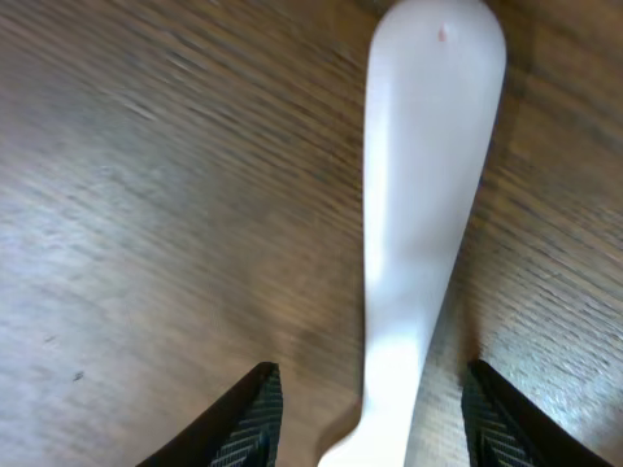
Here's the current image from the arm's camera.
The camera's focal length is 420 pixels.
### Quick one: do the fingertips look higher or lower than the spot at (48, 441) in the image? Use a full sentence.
In the image, the fingertips appear higher than the spot at (48, 441).

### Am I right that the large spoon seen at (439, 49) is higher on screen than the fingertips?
Yes.

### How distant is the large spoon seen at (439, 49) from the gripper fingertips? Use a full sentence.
The distance separating the large spoon seen at (439, 49) from the fingertips is 7.0 centimeters.

